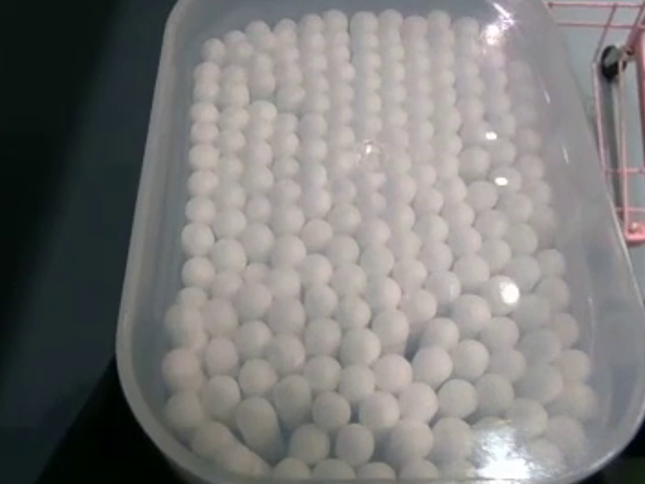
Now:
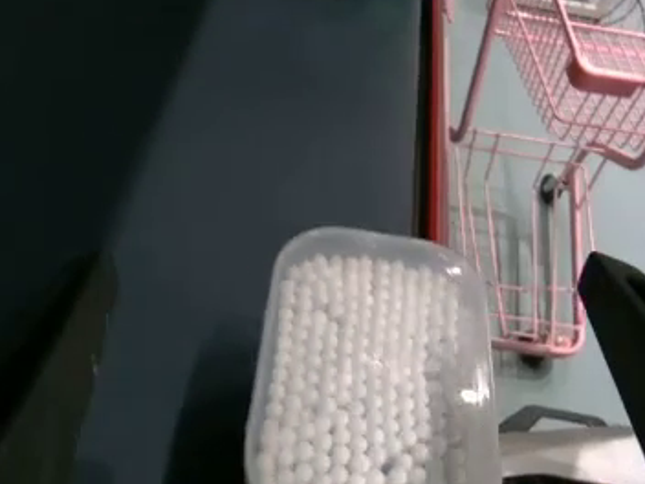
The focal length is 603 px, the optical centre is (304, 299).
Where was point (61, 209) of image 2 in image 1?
[15, 69]
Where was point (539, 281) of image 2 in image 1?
[606, 164]
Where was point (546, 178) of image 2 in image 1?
[608, 50]
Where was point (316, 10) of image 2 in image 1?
out of view
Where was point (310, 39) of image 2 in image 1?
out of view
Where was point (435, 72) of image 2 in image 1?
out of view
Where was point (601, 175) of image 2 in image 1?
out of view
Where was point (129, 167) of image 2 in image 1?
[96, 7]
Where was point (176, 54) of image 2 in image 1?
out of view
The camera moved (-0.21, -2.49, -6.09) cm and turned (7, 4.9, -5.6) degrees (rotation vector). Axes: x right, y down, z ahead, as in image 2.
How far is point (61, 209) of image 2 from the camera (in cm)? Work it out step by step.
Same point in image 1: (15, 69)
Lens distortion: small
With the camera's turn undone = (15, 69) rotated by (-7, -4.9, 5.6) degrees = (-17, 113)
Shift in y = 113 - 209 = -96 px
Pixels from centre = 113 - 299 = -186 px
Depth = (focal length × move down - pixels from centre × move ahead) / shift = (603 × (-2.49) - (-186) × (-6.09)) / (-96) = (-1501.47 - 1132.74) / (-96) = -2634.21 / (-96) = 27.4 cm
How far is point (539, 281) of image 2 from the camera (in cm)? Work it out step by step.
Same point in image 1: (606, 164)
Lens distortion: small
With the camera's turn undone = (606, 164) rotated by (-7, -4.9, 5.6) degrees = (547, 269)
Shift in y = 269 - 281 = -12 px
Pixels from centre = 269 - 299 = -30 px
Depth = (focal length × move down - pixels from centre × move ahead) / shift = (603 × (-2.49) - (-30) × (-6.09)) / (-12) = (-1501.47 - 182.7) / (-12) = -1684.17 / (-12) = 140.3 cm
